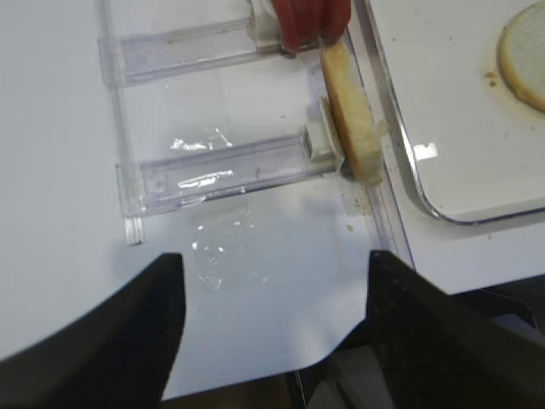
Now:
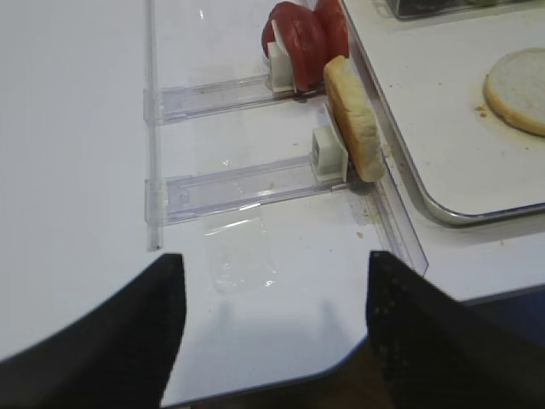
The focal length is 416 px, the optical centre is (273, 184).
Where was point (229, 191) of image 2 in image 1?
[211, 175]
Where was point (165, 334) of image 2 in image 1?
on the gripper
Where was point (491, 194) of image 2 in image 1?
[487, 184]
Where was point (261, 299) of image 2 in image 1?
[249, 298]
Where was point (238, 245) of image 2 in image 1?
[225, 240]
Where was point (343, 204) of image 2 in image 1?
[334, 192]
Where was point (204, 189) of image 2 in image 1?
[184, 173]
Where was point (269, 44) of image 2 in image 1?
out of view
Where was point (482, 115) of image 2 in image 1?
[491, 84]
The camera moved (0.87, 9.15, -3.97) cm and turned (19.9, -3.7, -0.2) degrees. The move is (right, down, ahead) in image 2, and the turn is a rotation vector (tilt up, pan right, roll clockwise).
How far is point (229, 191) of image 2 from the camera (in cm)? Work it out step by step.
Same point in image 1: (211, 175)
Lens distortion: small
Without the rotation = (211, 175) rotated by (-19.9, 3.7, 0.2) degrees = (236, 324)
Disparity in y = 324 - 191 = 133 px
Pixels from centre = 324 - 184 = 140 px
Depth = (focal length × move down - pixels from centre × move ahead) / disparity = (416 × 9.15 - 140 × (-3.97)) / 133 = (3806.4 - (-555.8)) / 133 = 4362.2 / 133 = 32.8 cm
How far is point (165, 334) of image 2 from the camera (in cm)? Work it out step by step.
Same point in image 1: it moves with the camera, so can't triangulate
Depth ≈ 10.2 cm
